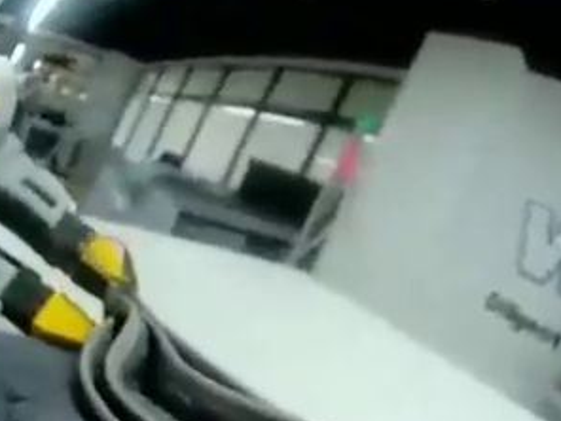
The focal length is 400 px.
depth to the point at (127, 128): 6.05 meters
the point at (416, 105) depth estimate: 2.69 meters
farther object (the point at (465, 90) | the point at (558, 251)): the point at (465, 90)
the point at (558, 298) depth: 1.92 meters
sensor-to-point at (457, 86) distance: 2.57 meters
